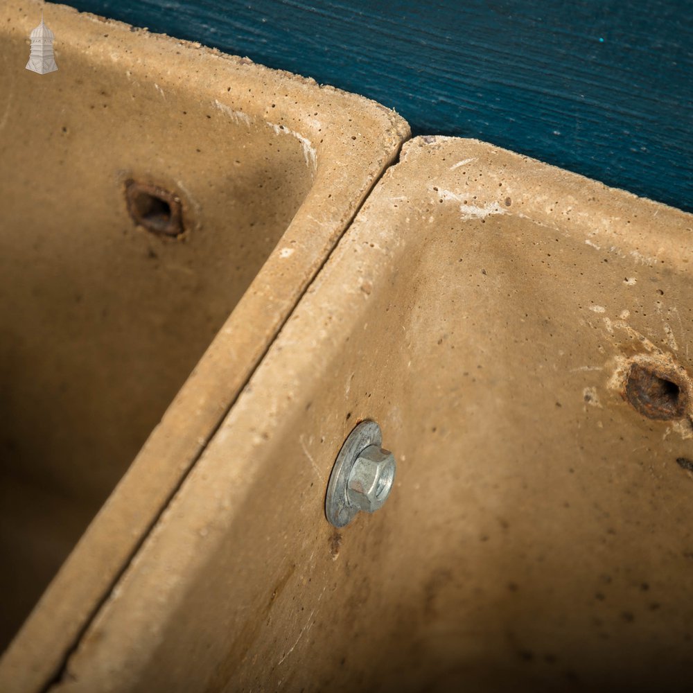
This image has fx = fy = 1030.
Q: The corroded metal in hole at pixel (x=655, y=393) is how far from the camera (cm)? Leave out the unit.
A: 28.6
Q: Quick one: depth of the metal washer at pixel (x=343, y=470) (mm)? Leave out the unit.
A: 276
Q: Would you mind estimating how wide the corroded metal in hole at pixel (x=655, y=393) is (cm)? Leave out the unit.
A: 1.9
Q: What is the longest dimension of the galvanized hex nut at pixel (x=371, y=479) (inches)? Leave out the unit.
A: 0.7
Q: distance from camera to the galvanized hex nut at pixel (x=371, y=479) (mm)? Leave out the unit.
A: 277
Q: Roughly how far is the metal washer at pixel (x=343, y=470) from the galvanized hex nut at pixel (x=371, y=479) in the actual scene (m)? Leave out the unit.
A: 0.008
